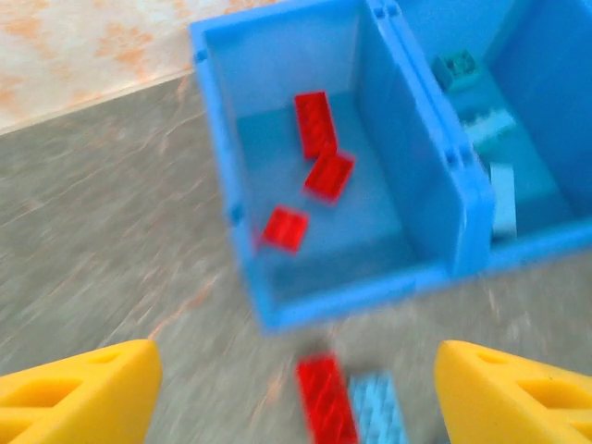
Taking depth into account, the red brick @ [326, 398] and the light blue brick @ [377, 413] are four centimetres apart.
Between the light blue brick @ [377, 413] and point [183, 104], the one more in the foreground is the light blue brick @ [377, 413].
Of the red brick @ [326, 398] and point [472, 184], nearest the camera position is point [472, 184].
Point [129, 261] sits thirty-four centimetres from the camera.
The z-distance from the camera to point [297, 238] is thirty-one centimetres.
